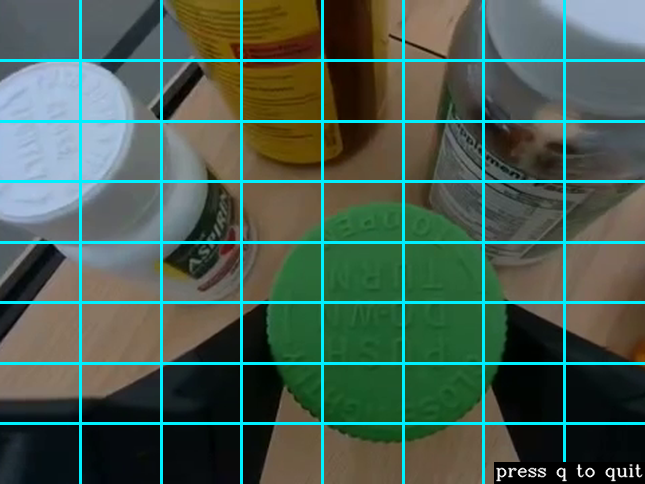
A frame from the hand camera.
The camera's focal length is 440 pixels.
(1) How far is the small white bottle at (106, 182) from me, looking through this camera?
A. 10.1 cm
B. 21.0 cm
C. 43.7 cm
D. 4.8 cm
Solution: A
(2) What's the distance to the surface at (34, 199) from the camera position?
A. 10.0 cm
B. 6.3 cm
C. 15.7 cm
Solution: A
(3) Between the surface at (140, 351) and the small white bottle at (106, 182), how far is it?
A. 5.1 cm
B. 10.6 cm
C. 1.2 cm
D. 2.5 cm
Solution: B
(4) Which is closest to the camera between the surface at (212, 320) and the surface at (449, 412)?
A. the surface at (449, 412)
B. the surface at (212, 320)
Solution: A
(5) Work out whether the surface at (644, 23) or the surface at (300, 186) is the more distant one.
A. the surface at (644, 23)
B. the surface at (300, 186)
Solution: B
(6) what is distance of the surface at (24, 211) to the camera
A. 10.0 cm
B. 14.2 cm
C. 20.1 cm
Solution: A
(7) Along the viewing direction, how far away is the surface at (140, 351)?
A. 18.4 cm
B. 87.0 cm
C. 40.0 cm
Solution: A
